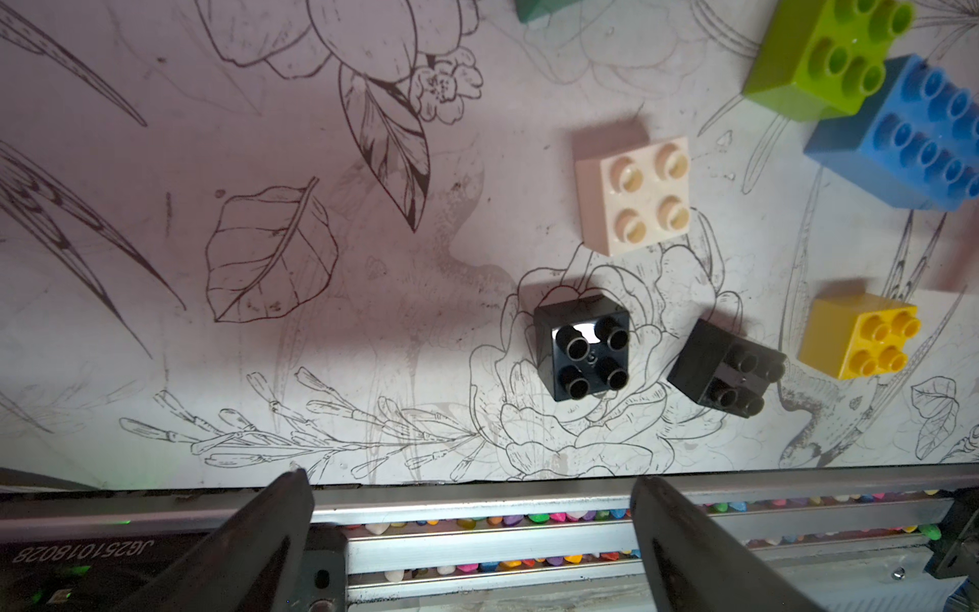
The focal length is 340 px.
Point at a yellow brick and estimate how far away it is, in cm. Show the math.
Pixel: (861, 328)
Endpoints: (849, 378), (872, 294)
Size in the image = sqrt((872 - 849)**2 + (378 - 294)**2) = 87 px
Real size ~ 4.0 cm
Distance = focal length * real size / size in the image = 340 * 4.0 / 87 = 15.6 cm
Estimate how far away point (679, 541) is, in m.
0.081
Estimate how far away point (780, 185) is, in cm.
14.6
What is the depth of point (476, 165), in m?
0.124
